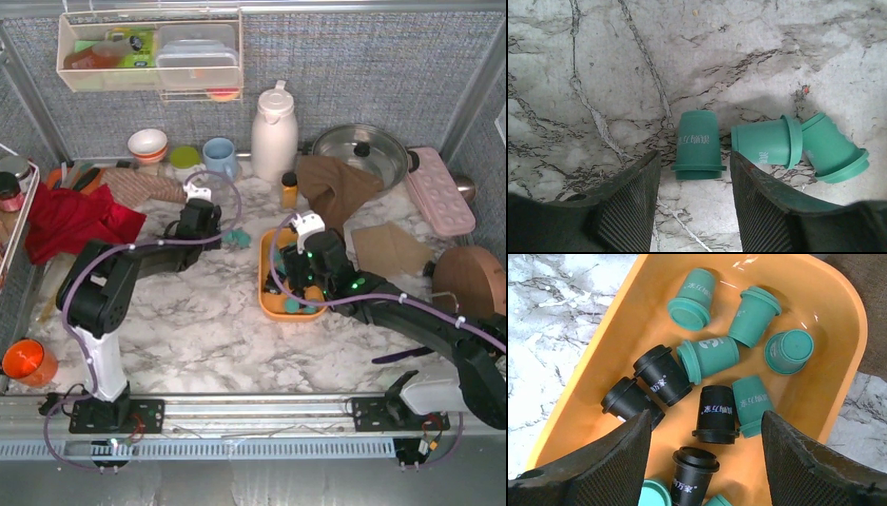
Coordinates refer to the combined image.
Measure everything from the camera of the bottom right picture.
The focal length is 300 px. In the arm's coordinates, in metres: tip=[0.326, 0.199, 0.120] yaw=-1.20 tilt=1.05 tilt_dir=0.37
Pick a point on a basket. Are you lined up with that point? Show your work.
Basket: pixel (831, 307)
Spot straight below the gripper: (703, 426)
Gap right in the image ≈ 0.096 m
Gap up in the image ≈ 0.086 m
Image right, in the arm's axes = (cos(yaw), sin(yaw)) = (cos(-1.20), sin(-1.20)) = (0.362, -0.932)
Image up, in the arm's axes = (-sin(yaw), cos(yaw)) = (0.932, 0.362)
Move = gap right · image right + gap up · image up = 0.096 · (0.362, -0.932) + 0.086 · (0.932, 0.362) = (0.115, -0.058) m
New position = tip + move = (0.326, 0.199) + (0.115, -0.058) = (0.441, 0.141) m
Length of the move = √(0.115² + (-0.058)²) = 0.129 m
Lined up (within 0.02 m)? 0.129 ≥ 0.02, so no
